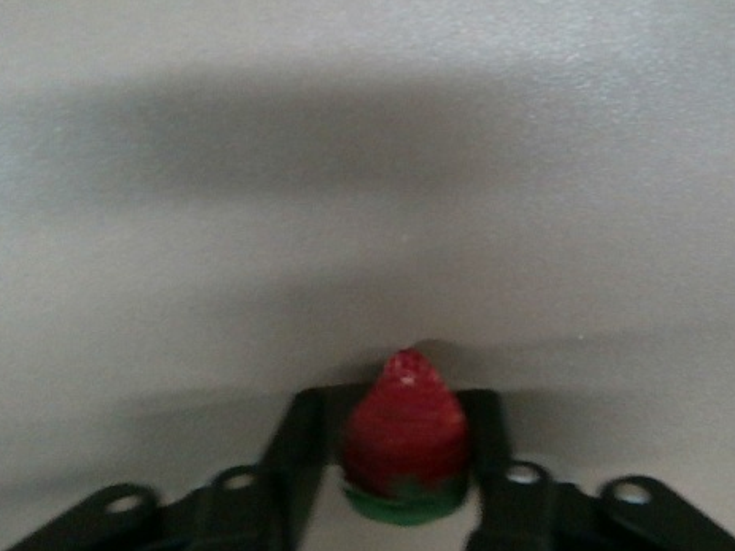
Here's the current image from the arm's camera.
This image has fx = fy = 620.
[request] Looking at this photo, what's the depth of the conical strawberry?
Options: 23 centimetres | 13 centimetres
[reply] 13 centimetres
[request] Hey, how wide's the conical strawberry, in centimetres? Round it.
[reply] 3 centimetres.
